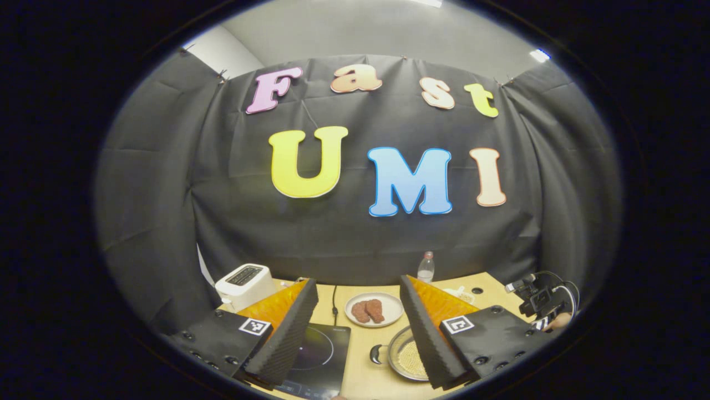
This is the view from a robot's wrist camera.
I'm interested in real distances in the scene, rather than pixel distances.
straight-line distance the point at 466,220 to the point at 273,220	85.1 centimetres.
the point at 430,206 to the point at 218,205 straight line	99.2 centimetres.
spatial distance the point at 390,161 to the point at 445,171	25.2 centimetres.
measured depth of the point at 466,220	67.9 centimetres.
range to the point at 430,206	69.4 centimetres.
